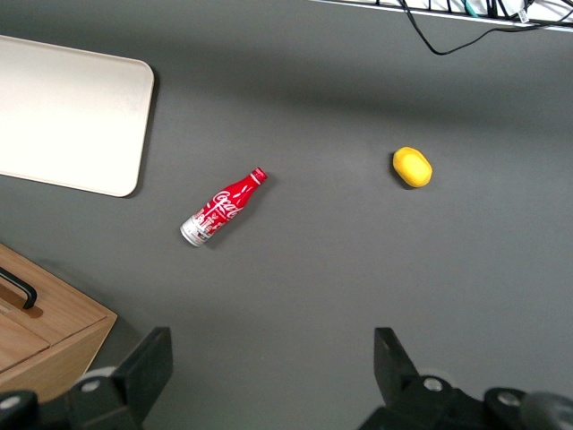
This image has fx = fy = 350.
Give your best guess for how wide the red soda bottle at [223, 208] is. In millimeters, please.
Approx. 51 millimeters
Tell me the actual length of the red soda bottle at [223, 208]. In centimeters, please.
Approx. 19.5 centimeters
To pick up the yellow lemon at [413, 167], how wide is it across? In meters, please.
Approx. 0.085 meters
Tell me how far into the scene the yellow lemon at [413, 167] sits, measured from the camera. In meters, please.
Approx. 0.640 meters
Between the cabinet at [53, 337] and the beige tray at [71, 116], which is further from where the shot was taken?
The beige tray
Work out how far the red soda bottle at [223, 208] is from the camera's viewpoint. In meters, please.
Approx. 0.638 meters
